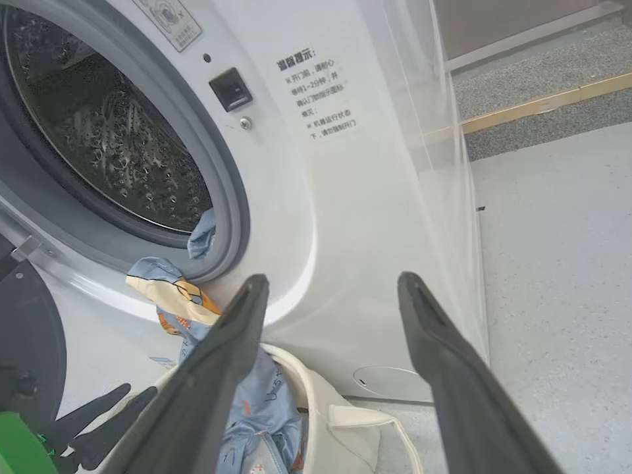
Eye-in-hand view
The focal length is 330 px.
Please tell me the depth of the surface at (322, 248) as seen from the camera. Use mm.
approximately 267 mm
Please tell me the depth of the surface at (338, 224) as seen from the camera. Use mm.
approximately 244 mm
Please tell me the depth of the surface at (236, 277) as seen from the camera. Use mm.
approximately 380 mm
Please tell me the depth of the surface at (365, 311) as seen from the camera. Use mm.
approximately 315 mm
